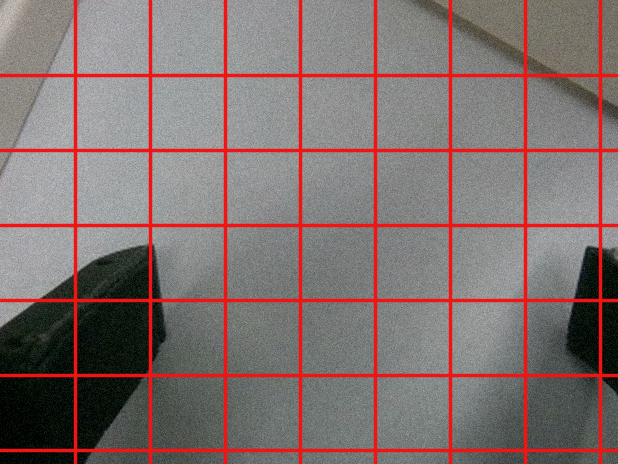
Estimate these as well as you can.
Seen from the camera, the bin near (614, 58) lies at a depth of 11 centimetres.
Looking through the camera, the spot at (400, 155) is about 12 centimetres away.
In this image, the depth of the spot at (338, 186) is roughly 12 centimetres.
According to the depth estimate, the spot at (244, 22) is 15 centimetres from the camera.
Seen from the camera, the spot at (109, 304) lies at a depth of 7 centimetres.
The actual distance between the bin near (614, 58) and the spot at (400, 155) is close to 6 centimetres.
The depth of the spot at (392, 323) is 10 centimetres.
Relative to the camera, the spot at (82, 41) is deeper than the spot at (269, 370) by 5 centimetres.
